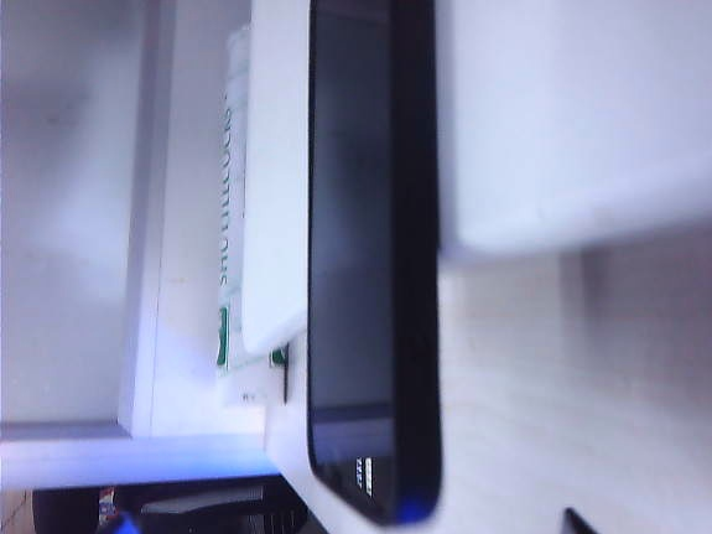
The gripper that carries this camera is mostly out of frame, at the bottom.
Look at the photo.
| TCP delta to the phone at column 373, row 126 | right by 0.1 centimeters, up by 4.8 centimeters, forward by 6.5 centimeters |
